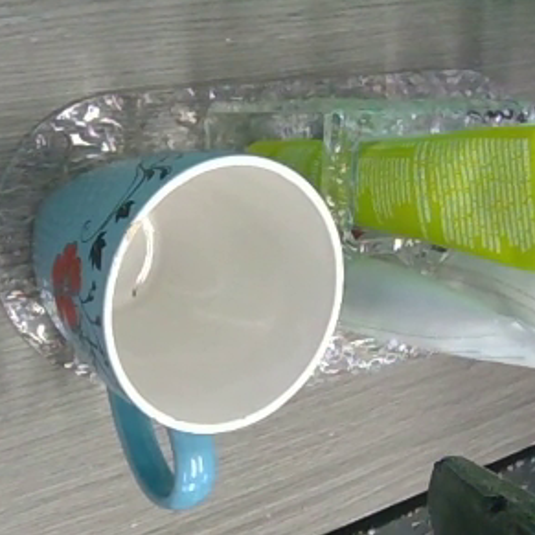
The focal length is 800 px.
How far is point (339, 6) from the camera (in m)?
0.348
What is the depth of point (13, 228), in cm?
30.1
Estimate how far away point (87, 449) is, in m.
0.344
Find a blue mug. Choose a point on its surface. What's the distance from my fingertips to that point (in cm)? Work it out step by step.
Where the fingertips would meet: at (190, 462), depth: about 14.9 cm
Blue mug: at (184, 247), depth: about 30.7 cm
Forward = object depth - fingertip depth = 30.7 - 14.9 = 15.8 cm
Right of the fingertips: about -0.5 cm
Down from the fingertips: about -6.4 cm
Straight-line distance = sqrt(forward^2 + right^2 + down^2) = sqrt(15.8^2 + (-0.5)^2 + (-6.4)^2) = 17.1 cm
